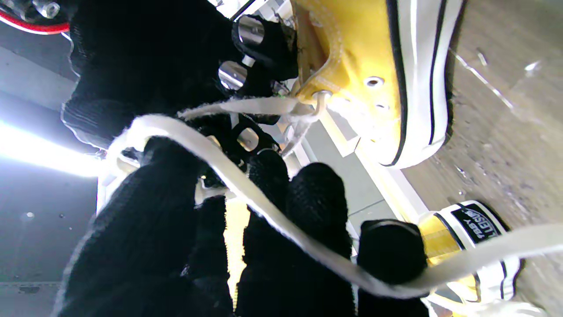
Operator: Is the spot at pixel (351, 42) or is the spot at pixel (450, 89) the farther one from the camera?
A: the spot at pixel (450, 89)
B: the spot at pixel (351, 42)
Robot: A
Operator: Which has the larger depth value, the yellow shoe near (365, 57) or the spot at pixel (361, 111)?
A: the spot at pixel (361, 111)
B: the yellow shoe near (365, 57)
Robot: A
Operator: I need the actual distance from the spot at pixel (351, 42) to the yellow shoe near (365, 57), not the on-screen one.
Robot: 1.1 cm
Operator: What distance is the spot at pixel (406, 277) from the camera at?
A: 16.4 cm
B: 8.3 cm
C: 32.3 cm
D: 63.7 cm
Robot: B
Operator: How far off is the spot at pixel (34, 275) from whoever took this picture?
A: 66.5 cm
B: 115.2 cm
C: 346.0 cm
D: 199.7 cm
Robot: D
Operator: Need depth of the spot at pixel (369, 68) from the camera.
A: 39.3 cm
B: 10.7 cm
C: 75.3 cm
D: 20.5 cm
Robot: B
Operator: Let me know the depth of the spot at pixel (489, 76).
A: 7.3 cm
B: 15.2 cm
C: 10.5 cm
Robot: C
